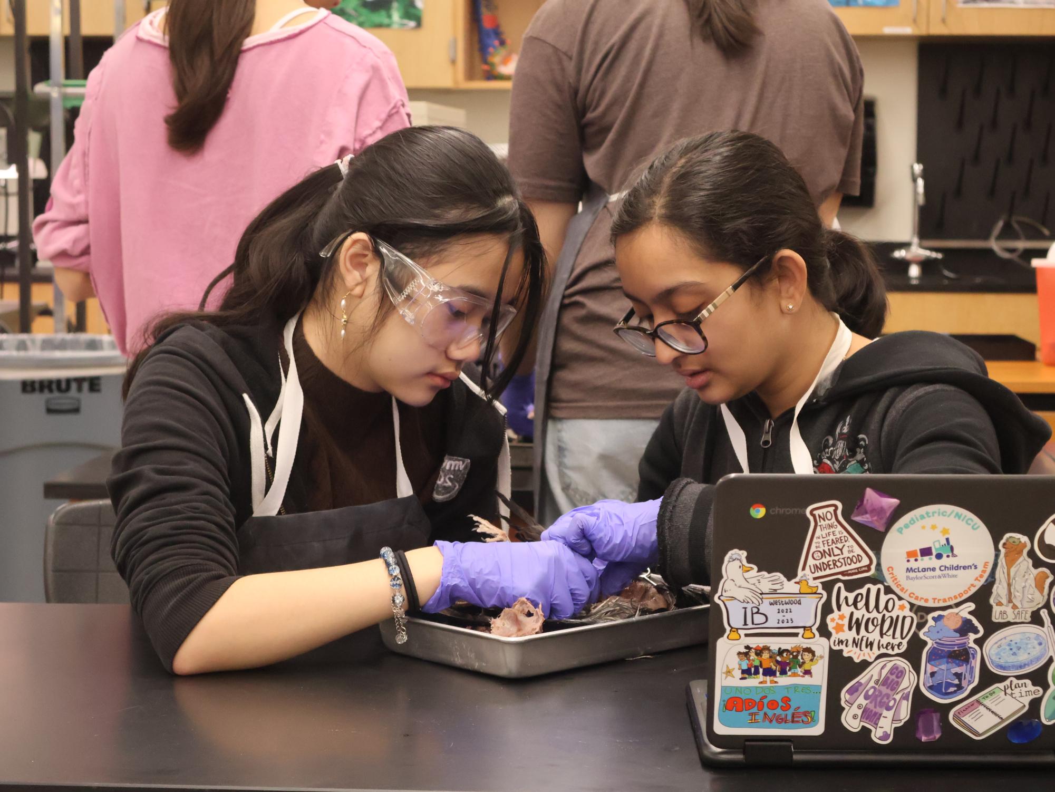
- the purple latex glove seen at 516,576 z-depth: 194cm
- viewer distance to the silver dissection tray: 183cm
- pixel 184,516 depth (from camera): 194cm
- est. distance pixel 996,621 to the black-framed eyeglasses seen at 678,328: 65cm
- more distant of the girl wearing eyeglasses seen at 336,417 / the beaded bracelet: The girl wearing eyeglasses
- distant one of the black-framed eyeglasses seen at 678,328, pixel 996,621: The black-framed eyeglasses seen at 678,328
- pixel 834,79 observed depth: 257cm
- pixel 170,582 depth estimate: 191cm
